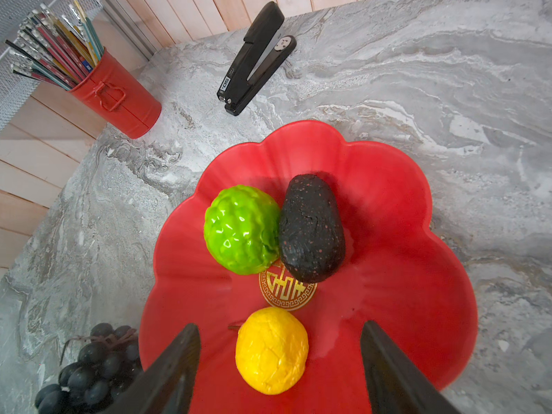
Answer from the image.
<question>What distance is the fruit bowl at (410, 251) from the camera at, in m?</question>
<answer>Roughly 0.162 m</answer>
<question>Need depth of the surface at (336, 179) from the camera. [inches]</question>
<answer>Roughly 8.5 in</answer>
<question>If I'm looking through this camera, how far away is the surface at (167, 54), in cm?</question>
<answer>Roughly 56.6 cm</answer>
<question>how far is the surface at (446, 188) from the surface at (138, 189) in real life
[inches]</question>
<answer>Roughly 16.4 in</answer>
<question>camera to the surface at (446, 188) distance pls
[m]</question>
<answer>Roughly 0.194 m</answer>
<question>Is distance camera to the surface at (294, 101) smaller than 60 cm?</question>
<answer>Yes</answer>
